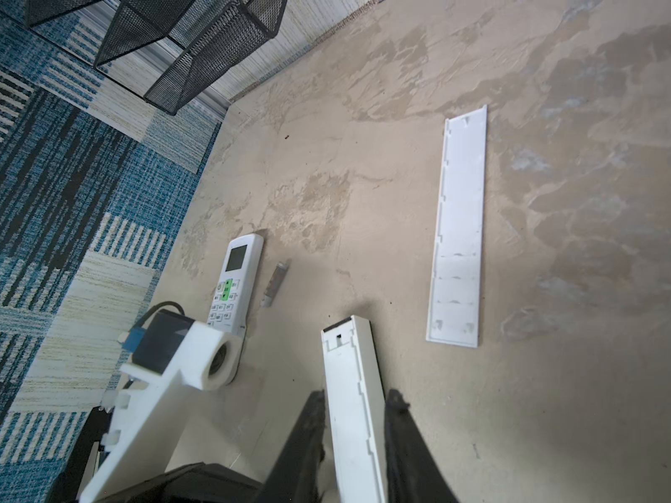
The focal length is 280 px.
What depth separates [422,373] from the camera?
0.533 feet

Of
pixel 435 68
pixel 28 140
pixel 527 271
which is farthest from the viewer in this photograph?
pixel 28 140

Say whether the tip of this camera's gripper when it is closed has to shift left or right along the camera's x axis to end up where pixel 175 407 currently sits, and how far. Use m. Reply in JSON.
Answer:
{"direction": "left", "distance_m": 0.096}

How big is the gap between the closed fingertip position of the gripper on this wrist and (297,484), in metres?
0.037

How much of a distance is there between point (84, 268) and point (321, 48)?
1.753ft

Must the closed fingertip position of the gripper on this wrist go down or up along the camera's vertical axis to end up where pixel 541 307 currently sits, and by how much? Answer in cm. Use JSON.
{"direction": "up", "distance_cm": 2.4}

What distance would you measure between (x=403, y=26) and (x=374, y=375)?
1.042ft

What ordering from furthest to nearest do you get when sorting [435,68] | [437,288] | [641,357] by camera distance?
[435,68], [437,288], [641,357]

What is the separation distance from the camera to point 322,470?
0.613ft

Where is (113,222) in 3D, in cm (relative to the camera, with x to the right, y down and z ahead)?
(-41.1, -5.1, 55.8)

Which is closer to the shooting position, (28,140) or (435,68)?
(435,68)

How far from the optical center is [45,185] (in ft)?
1.631

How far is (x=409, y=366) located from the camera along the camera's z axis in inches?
6.65

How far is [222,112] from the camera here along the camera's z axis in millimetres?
676

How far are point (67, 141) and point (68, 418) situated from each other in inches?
17.55

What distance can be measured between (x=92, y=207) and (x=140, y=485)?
546 mm

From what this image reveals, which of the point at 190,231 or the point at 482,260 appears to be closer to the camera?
the point at 482,260

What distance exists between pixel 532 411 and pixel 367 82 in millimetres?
300

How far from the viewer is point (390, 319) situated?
18.8 cm

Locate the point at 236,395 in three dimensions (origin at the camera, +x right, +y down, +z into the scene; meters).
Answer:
(-0.091, 0.125, 0.273)

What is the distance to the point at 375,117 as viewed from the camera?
26.9cm

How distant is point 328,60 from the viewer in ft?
1.236

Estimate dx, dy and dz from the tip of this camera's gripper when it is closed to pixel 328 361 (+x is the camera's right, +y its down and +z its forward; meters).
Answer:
(-0.009, 0.017, 0.088)

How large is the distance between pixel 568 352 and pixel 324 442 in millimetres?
153

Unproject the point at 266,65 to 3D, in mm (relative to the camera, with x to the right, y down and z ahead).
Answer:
(-126, -325, 535)

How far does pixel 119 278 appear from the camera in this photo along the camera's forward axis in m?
0.567

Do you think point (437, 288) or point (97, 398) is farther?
point (97, 398)
